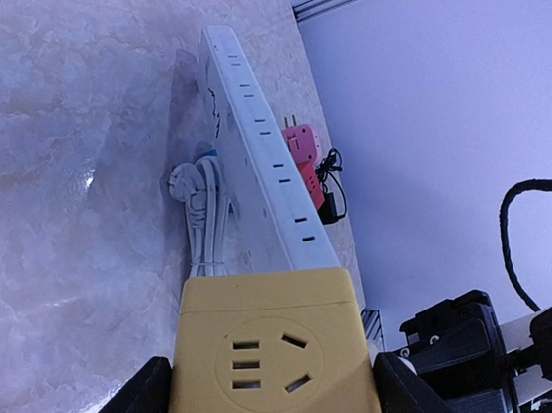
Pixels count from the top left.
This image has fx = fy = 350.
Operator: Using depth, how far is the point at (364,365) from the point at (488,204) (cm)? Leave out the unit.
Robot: 68.6
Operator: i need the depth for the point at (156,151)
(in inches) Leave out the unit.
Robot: 12.0
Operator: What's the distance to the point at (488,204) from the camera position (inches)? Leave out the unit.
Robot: 24.7
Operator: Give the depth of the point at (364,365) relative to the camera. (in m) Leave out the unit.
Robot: 0.081
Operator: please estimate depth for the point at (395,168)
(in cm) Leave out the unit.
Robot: 71.3
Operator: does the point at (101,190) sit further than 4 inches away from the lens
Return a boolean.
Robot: True
